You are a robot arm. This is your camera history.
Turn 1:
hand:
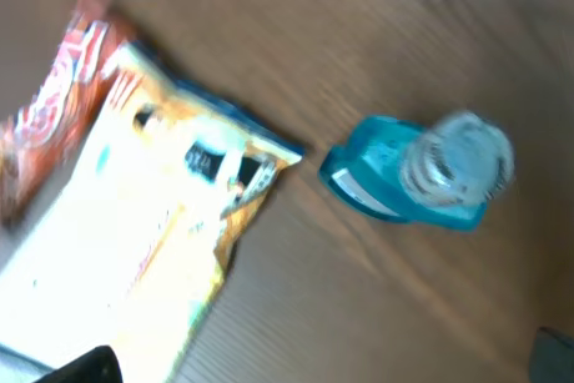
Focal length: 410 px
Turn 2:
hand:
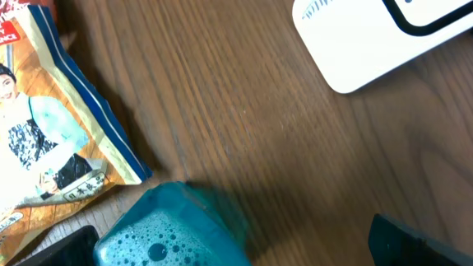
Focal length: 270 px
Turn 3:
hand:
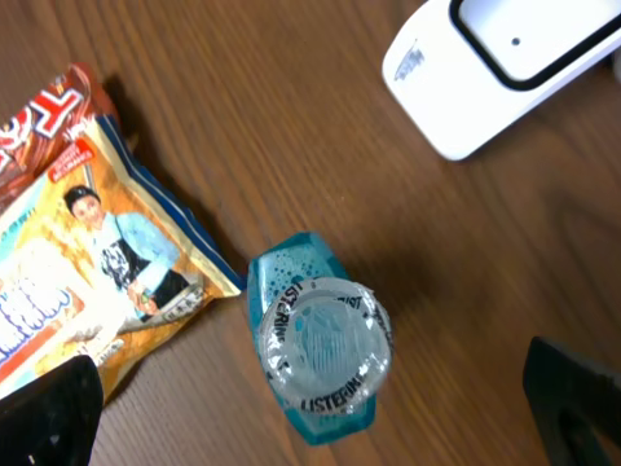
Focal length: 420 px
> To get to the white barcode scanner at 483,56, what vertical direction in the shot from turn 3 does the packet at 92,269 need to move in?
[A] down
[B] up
B
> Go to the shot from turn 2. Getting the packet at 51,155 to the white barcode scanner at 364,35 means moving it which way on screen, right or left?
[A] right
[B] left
A
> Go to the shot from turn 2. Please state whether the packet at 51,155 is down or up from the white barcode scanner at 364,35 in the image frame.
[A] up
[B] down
B
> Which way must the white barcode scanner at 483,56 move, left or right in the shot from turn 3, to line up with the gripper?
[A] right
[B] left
B
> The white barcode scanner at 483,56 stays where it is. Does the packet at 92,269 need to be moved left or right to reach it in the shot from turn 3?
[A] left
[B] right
B
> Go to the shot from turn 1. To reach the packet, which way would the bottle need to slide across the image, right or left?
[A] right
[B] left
B
